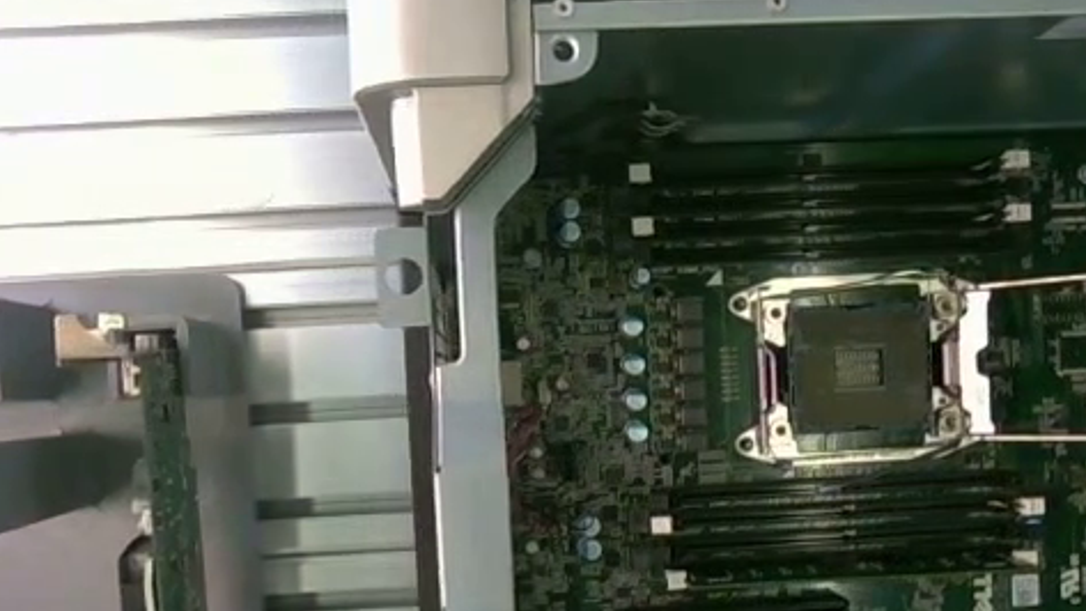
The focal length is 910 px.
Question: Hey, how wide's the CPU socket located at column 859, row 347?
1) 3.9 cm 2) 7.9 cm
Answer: 2

